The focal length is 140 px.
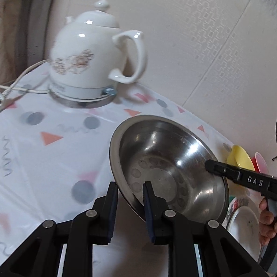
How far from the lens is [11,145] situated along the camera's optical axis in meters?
0.15

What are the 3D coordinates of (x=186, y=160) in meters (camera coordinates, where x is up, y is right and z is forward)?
(-0.035, 0.078, 0.218)

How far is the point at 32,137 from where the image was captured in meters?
0.17

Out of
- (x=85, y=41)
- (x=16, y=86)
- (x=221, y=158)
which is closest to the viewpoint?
(x=85, y=41)

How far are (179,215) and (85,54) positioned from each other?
0.741 ft

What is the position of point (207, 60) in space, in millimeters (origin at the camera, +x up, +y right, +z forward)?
(195, 172, 290)

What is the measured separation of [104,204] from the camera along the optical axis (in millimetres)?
86

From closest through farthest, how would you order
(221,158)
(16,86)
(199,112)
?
(16,86), (221,158), (199,112)

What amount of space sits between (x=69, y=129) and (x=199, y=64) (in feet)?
1.08

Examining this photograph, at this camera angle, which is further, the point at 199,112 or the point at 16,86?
the point at 199,112

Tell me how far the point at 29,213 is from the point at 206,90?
448mm

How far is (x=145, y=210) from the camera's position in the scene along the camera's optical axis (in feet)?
0.31

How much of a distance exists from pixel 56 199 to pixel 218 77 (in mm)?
424

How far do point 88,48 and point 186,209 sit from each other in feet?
0.89

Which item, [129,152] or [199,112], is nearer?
[129,152]

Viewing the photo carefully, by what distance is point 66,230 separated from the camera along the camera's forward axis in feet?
0.20

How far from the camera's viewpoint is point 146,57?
0.19m

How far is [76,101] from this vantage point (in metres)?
0.25

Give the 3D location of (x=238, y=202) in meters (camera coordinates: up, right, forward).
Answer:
(-0.119, 0.198, 0.208)

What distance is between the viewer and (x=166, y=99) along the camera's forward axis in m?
0.39

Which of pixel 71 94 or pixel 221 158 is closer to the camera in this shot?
pixel 71 94

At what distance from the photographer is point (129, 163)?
18.5cm

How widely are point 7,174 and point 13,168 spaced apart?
1.2 cm
